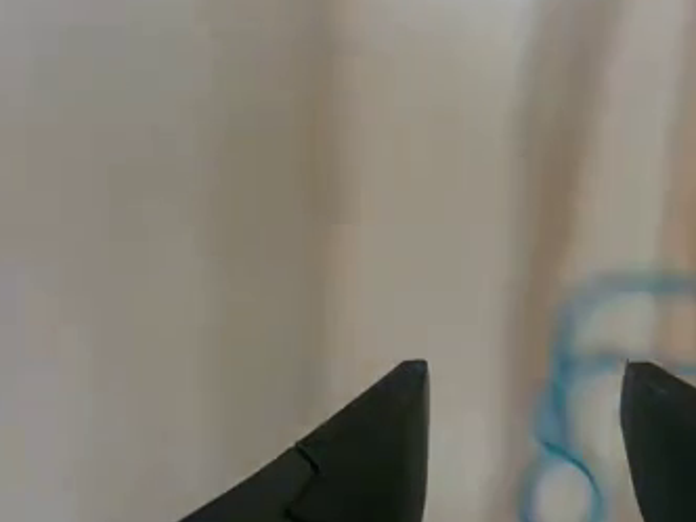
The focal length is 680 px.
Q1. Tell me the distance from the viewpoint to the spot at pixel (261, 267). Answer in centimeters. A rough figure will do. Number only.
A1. 20

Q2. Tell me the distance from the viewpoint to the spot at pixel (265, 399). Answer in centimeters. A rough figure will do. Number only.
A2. 21

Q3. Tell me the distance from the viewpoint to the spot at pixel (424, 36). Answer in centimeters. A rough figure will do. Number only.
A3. 18

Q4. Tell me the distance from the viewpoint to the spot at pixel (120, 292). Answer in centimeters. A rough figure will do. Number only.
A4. 20

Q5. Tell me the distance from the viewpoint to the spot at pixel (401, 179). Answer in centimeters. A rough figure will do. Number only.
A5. 19

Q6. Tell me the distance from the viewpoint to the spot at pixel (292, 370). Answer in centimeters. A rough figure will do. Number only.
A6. 21

